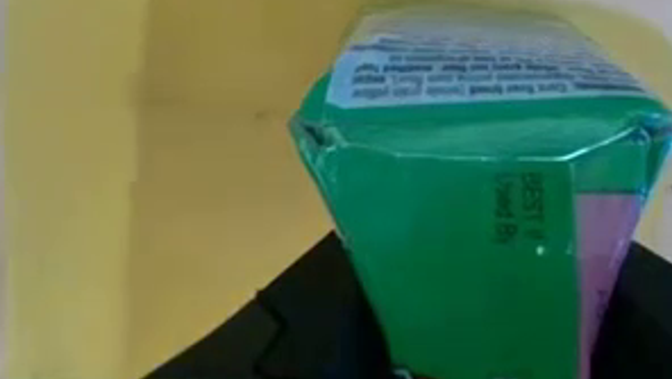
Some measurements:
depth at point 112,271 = 22.8 centimeters
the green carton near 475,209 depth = 7.4 centimeters
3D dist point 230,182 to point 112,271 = 4.6 centimeters
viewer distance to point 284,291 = 7.8 centimeters
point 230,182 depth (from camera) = 21.6 centimeters
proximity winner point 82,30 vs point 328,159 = point 328,159
